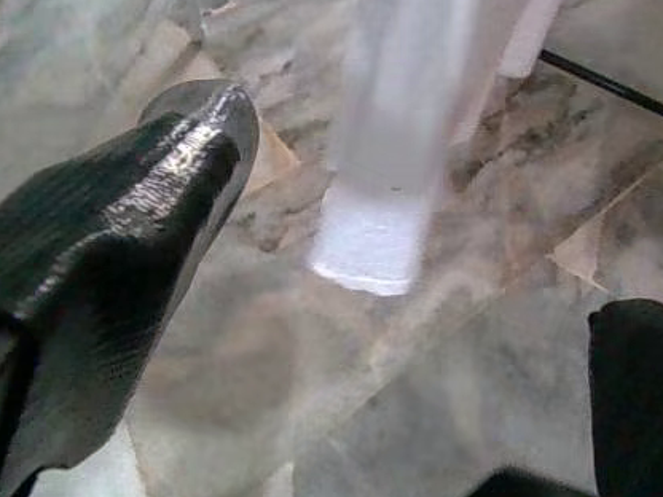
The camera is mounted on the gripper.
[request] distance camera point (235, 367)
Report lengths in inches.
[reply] 29.3in
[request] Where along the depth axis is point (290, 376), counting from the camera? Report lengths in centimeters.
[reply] 73.9cm
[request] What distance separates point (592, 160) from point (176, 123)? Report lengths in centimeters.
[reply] 90.2cm
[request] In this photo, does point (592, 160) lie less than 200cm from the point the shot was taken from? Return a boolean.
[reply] true
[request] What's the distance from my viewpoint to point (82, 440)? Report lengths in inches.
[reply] 2.7in
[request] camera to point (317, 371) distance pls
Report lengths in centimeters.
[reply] 74.1cm
